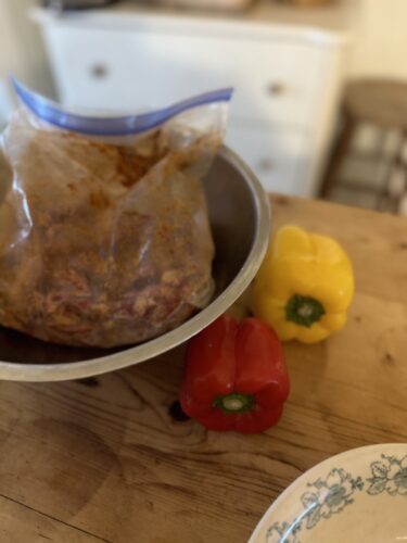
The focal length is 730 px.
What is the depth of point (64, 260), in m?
0.739
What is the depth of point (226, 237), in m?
0.844
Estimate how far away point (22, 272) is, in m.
0.737
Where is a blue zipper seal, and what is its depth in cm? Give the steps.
Pixel: (111, 123)
Edge pixels: (33, 112), (228, 101)
Span in the image = √((228 − 33)² + (112 − 101)²) = 195 px
Physical span ≈ 22.0 cm
Distance from the camera = focal length × physical span ÷ span in the image = 730 × 22.0 ÷ 195 = 82.4 cm
